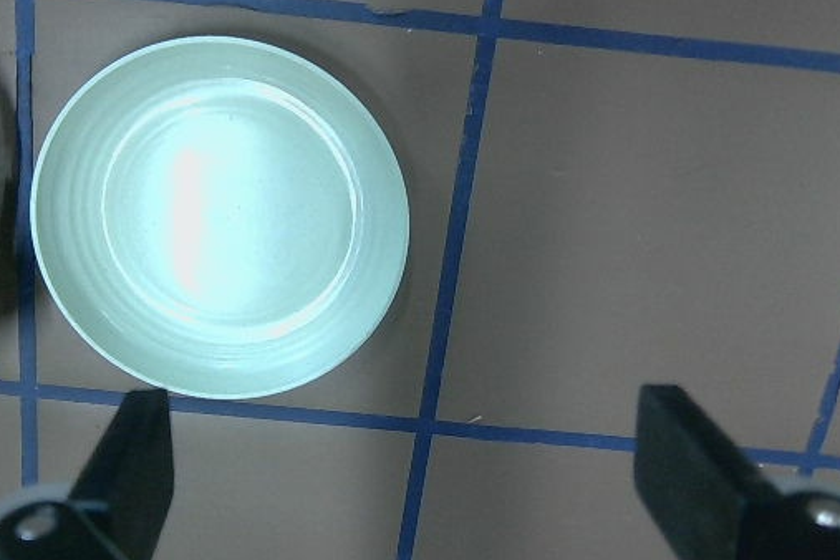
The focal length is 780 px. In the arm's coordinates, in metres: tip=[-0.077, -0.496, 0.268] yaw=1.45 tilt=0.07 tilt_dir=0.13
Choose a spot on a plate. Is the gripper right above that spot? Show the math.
Plate: at (221, 216)
Going straight down, the gripper lands at: (370, 156)
Error right in the picture ≈ -0.081 m
Error up in the picture ≈ -0.034 m
Picture right, in the arm's axes = (cos(yaw), sin(yaw)) = (cos(1.45), sin(1.45)) = (0.121, 0.993)
Picture up, in the arm's axes = (-sin(yaw), cos(yaw)) = (-0.993, 0.121)
Move = error right * picture right + error up * picture up = -0.081 * (0.121, 0.993) + (-0.034) * (-0.993, 0.121) = (0.024, -0.085) m
Goal = tip + move = (-0.077, -0.496) + (0.024, -0.085) = (-0.053, -0.581) m
Length of the move = sqrt(0.024^2 + (-0.085)^2) = 0.088 m
Lined up (within 0.02 m)? 0.088 >= 0.02, so no
